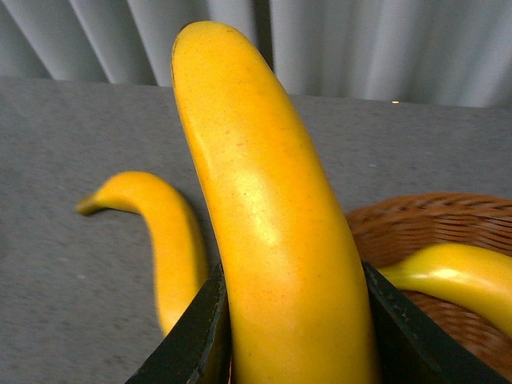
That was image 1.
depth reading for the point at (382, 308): 75 millimetres
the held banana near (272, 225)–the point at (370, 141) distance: 296 millimetres
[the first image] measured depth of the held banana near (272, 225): 74 millimetres
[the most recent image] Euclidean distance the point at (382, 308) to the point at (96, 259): 264 millimetres
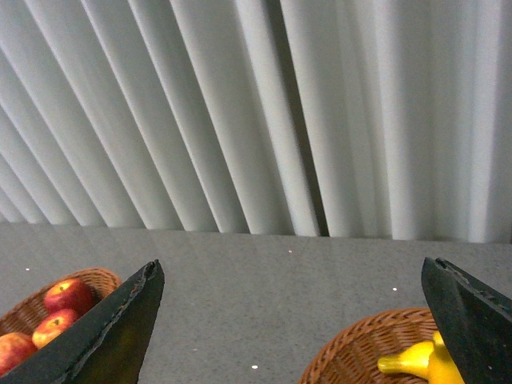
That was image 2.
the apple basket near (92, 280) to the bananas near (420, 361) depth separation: 276 millimetres
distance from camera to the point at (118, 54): 568 millimetres
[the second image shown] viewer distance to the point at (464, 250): 483 millimetres
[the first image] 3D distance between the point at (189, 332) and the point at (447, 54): 421 millimetres
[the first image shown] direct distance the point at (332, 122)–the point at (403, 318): 320 millimetres
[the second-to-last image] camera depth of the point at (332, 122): 366 millimetres
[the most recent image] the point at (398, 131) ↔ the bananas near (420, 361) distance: 294 millimetres
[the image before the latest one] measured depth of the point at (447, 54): 362 millimetres
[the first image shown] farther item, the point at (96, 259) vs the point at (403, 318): the point at (96, 259)
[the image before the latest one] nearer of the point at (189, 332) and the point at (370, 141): the point at (189, 332)
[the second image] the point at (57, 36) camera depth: 600 millimetres
